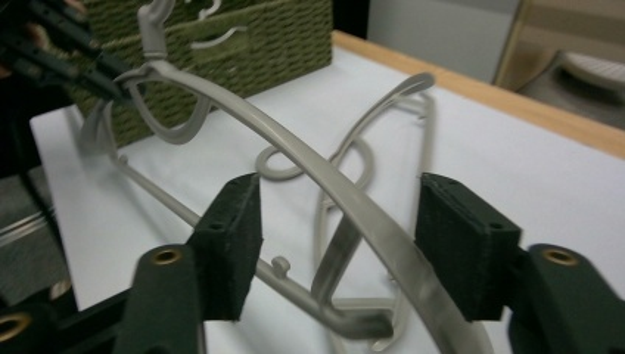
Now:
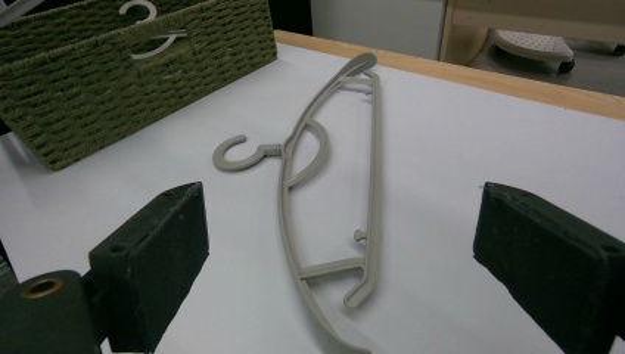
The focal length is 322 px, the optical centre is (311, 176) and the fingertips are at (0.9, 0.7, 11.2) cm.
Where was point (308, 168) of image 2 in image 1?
[351, 189]
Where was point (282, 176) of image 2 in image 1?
[322, 193]
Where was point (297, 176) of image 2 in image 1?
[337, 196]
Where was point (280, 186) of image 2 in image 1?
[319, 204]
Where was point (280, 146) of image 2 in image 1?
[324, 161]
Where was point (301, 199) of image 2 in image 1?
[338, 222]
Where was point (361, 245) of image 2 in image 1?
[394, 285]
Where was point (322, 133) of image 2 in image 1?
[368, 153]
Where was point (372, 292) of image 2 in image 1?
[398, 338]
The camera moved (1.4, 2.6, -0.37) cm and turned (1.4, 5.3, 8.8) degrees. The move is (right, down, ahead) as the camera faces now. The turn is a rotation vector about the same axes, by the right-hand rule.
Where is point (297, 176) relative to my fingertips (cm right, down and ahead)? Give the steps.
Same point in image 1: (337, 196)
Lens distortion: small
Without the rotation = (337, 196) rotated by (-1.4, -5.3, -8.8) degrees = (311, 202)
Parallax in y = 202 − 176 = 26 px
Pixels from centre = 202 − 176 = 26 px
Depth = (focal length × move down − pixels from centre × move ahead) ÷ parallax = (322 × 2.6 − 26 × (-0.37)) ÷ 26 = (837.2 − (-9.62)) ÷ 26 = 846.82 ÷ 26 = 32.6 cm
Right of the camera = (x − centre x) × depth ÷ focal length = (297 − 311) × 32.6 ÷ 322 = -1.4 cm
Down from the camera = (y − centre y) × depth ÷ focal length = (176 − 176) × 32.6 ÷ 322 = 0.0 cm
From the fingertips = (right, down, depth) − fingertips = (-1.4, 0.0, 32.6) − (0.9, 0.7, 11.2) = (-2.3, -0.7, 21.4) cm
Between the fingers? no
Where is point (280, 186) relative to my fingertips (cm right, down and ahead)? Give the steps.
Same point in image 1: (319, 204)
Lens distortion: small
Without the rotation = (319, 204) rotated by (-1.4, -5.3, -8.8) degrees = (294, 213)
Parallax in y = 213 − 186 = 27 px
Pixels from centre = 213 − 176 = 37 px
Depth = (focal length × move down − pixels from centre × move ahead) ÷ parallax = (322 × 2.6 − 37 × (-0.37)) ÷ 27 = (837.2 − (-13.69)) ÷ 27 = 850.89 ÷ 27 = 31.5 cm
Right of the camera = (x − centre x) × depth ÷ focal length = (280 − 311) × 31.5 ÷ 322 = -3.0 cm
Down from the camera = (y − centre y) × depth ÷ focal length = (186 − 176) × 31.5 ÷ 322 = 1.0 cm
From the fingertips = (right, down, depth) − fingertips = (-3.0, 1.0, 31.5) − (0.9, 0.7, 11.2) = (-3.9, 0.3, 20.3) cm
Between the fingers? no
